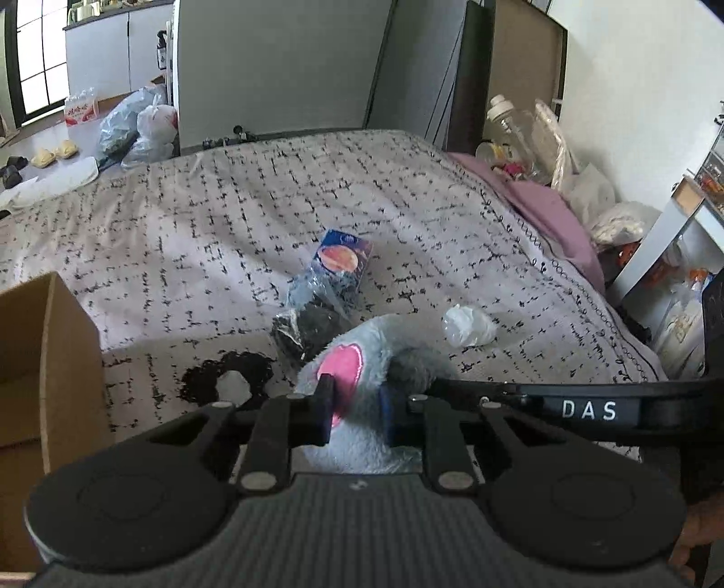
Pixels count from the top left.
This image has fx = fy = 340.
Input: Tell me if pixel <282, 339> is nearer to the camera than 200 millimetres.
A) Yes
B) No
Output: B
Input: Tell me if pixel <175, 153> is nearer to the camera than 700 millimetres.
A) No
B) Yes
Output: A
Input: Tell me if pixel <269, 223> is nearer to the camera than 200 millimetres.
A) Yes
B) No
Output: B
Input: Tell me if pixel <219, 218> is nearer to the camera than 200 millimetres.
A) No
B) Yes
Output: A
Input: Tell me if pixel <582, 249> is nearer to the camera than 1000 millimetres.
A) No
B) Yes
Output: B
